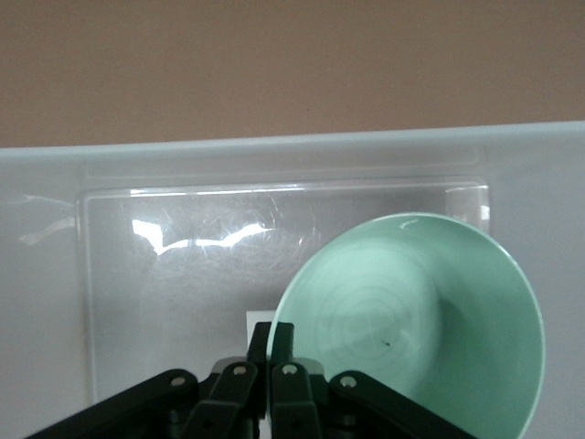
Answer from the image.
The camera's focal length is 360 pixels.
[request] Which sits further from the lens, the mint-green bowl near (430, 321) or the spot at (225, 137)? Format: JSON
[reply] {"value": "spot at (225, 137)"}
[request] Find the depth of the spot at (444, 281). [cm] Format: JSON
[reply] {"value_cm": 19.3}
[request] If you measured from the camera, how much farther would the spot at (440, 270) be than the spot at (229, 419) in cm? Format: JSON
[reply] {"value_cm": 10.6}
[request] Estimate depth: the spot at (228, 29). [cm] Format: JSON
[reply] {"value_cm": 26.0}
